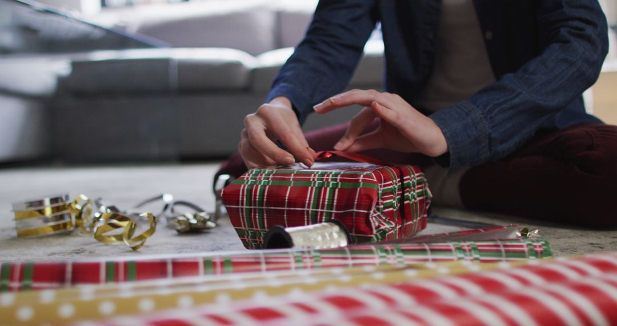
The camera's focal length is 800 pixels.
How much distance separates the camera from the gold curling ribbon at x=127, y=231? (Unit: centimetres)
Around 105.4 centimeters
How much distance separates the camera from the sofa cushion at x=160, y=70? (Unit: centimetres)
Around 263.1 centimeters
How much distance separates the camera from the red ribbon at x=350, y=156? (Unit: centimetres)
Around 104.9 centimeters
How much distance separates the camera from pixel x=221, y=67? (Unit: centimetres)
Around 267.4 centimeters
How much distance separates the camera from pixel x=292, y=209? (Unit: centimetres)
Around 96.8 centimeters
How much distance separates the camera from pixel x=240, y=260? (Unit: centimetres)
Around 71.4 centimeters
Camera-to-pixel x=116, y=58 range? (Unit: centimetres)
Around 248.1 centimeters
